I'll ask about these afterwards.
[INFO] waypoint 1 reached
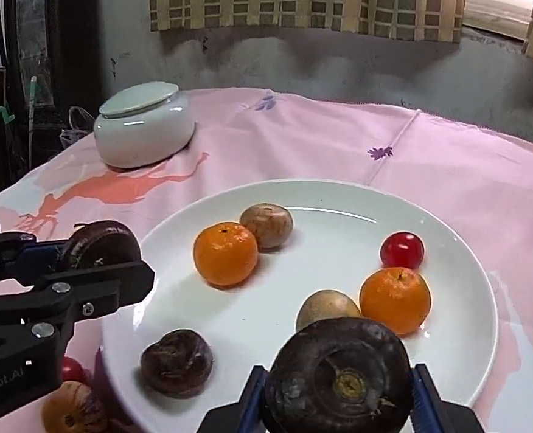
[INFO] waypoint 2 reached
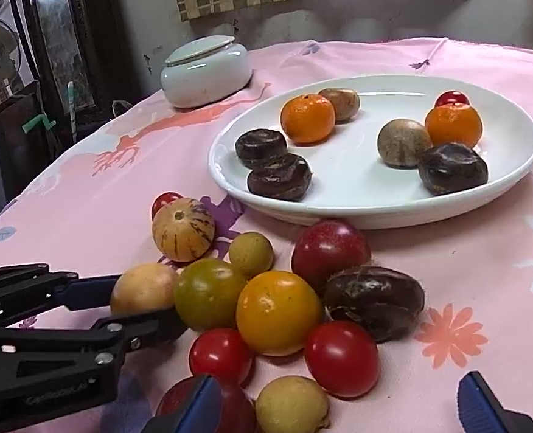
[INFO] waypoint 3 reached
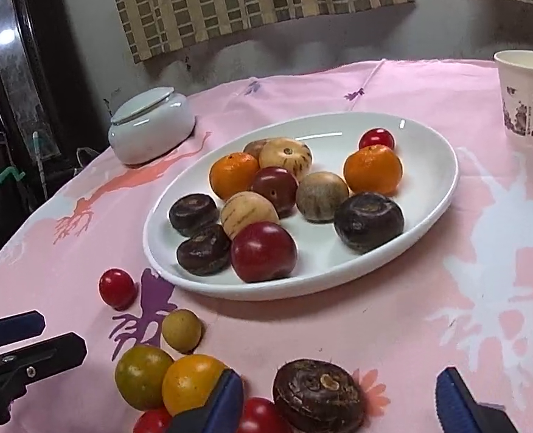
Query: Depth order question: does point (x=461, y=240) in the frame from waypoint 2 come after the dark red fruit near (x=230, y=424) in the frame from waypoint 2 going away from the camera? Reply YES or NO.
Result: YES
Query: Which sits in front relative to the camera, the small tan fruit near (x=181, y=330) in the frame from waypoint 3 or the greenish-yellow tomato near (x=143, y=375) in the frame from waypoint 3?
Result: The greenish-yellow tomato
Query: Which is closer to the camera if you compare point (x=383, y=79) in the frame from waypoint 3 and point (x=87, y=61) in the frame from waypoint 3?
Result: Point (x=383, y=79) in the frame from waypoint 3
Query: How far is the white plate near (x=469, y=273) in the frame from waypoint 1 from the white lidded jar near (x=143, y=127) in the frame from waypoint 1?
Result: Roughly 38.5 centimetres
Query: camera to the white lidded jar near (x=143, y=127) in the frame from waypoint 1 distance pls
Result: Roughly 43.4 centimetres
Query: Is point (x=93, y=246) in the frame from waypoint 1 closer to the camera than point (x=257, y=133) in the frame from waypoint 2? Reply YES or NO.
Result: YES
